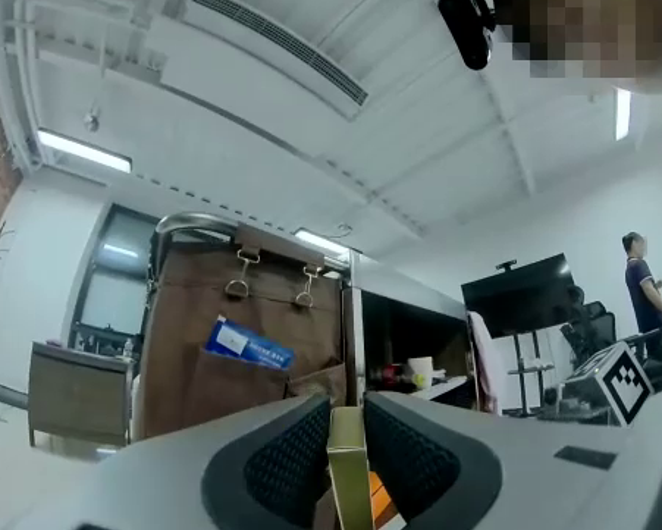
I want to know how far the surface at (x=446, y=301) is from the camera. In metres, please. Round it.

Close to 0.74 metres.

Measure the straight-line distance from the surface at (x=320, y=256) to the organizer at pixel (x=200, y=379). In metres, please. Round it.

Around 0.25 metres.

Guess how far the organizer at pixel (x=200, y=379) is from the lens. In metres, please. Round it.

It's roughly 0.21 metres from the lens.

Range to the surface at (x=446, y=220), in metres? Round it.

3.46 metres or so.

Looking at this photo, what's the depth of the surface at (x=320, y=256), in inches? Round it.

15 inches from the camera.

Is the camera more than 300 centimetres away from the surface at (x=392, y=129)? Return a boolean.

False

